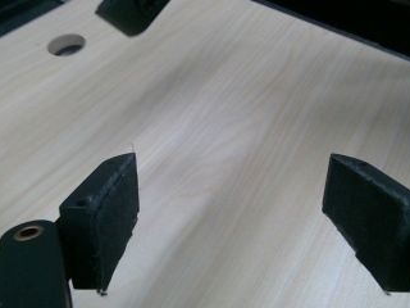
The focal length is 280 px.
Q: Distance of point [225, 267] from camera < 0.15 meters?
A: no
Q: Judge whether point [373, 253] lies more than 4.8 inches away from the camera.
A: no
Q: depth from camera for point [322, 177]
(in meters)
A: Around 0.271 meters.
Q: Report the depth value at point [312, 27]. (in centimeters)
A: Close to 40.9 centimeters.
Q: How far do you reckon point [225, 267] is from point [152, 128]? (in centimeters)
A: Around 15.8 centimeters.
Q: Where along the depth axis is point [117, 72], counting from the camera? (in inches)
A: Point [117, 72] sits about 13.7 inches away.
